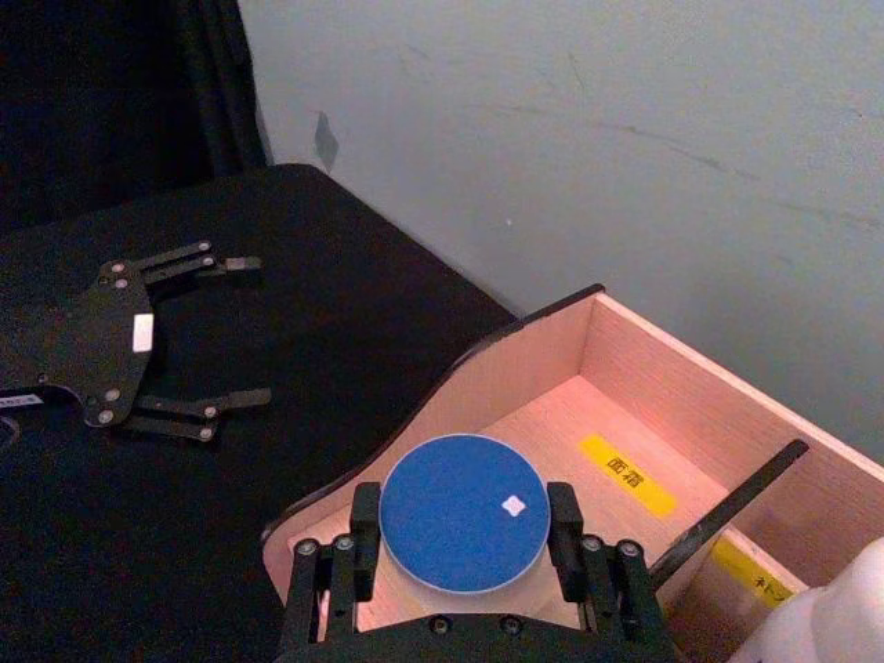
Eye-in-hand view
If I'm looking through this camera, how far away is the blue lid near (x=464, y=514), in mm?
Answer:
151 millimeters.
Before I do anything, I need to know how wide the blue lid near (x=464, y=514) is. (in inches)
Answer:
1.8 inches.
